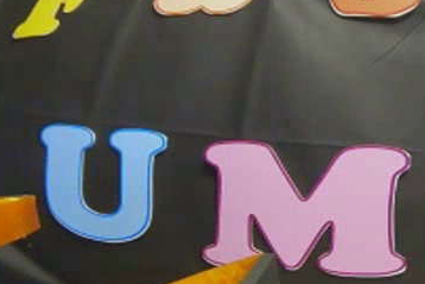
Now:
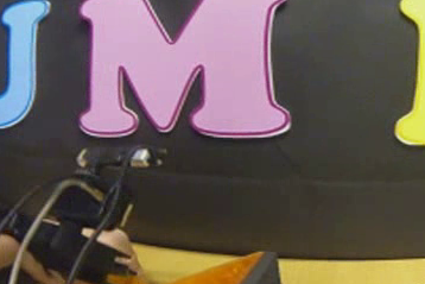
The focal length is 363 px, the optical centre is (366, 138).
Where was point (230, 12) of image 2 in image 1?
[358, 177]
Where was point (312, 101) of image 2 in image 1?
out of view
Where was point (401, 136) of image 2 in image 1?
out of view
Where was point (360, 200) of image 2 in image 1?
out of view
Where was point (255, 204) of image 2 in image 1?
out of view
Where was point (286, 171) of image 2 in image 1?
out of view
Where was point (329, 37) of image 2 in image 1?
out of view
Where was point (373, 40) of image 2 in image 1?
out of view
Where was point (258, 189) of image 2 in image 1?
out of view
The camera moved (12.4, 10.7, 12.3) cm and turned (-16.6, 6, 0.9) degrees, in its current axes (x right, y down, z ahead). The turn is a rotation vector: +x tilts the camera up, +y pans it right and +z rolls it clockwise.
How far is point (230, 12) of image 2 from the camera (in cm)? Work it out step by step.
Match in image 1: (358, 177)
Lens distortion: too large to triangulate
Depth ~ 47.9 cm
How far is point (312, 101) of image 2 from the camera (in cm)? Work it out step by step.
Match in image 1: out of view, so can't triangulate
Depth ~ 52.3 cm
